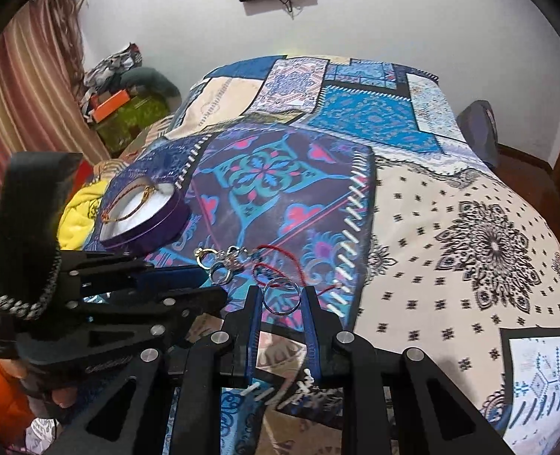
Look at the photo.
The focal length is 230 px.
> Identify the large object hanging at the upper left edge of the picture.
It is a reddish-brown curtain.
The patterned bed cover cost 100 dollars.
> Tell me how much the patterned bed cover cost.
100 dollars
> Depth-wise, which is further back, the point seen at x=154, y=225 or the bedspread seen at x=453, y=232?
The point seen at x=154, y=225
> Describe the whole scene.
A black robotic gripper reaches over a bed covered with a patchwork-patterned spread in blue, white and black. Small pieces that look like jewelry lie near the gripper's fingers, next to a round dark purple container with a pale inside. A plain light wall and a reddish-brown curtain are in the background.
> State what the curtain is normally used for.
Covering a window
